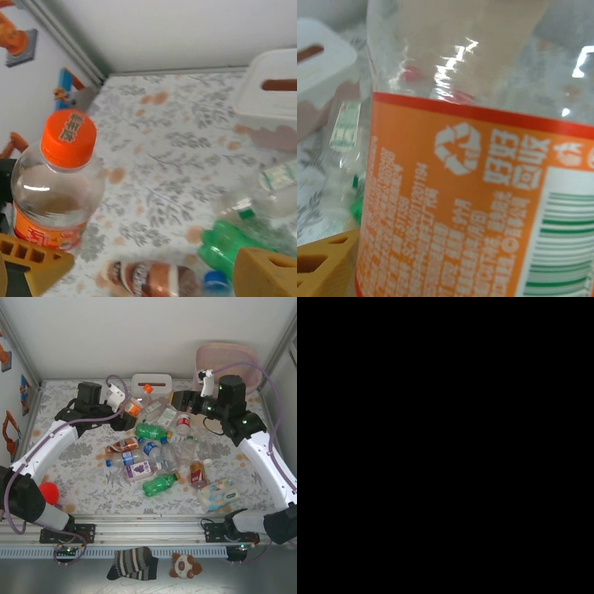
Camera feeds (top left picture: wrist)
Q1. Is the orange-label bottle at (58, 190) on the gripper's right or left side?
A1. It's left for the orange-label bottle at (58, 190).

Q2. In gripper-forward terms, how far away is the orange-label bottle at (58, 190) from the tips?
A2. Looks like 3.9 inches.

